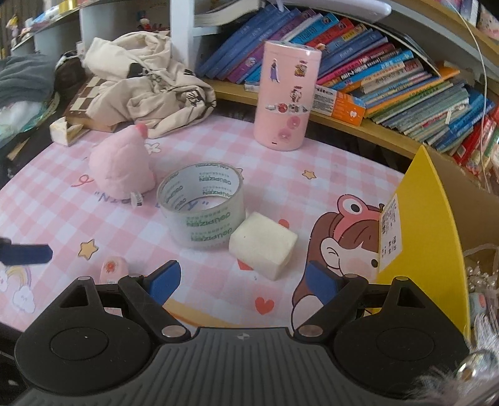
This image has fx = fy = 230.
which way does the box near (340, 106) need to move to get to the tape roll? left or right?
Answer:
left
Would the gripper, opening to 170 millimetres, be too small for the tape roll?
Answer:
No.
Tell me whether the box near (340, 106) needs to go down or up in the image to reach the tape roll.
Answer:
down
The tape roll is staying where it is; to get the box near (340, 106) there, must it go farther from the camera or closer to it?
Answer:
closer
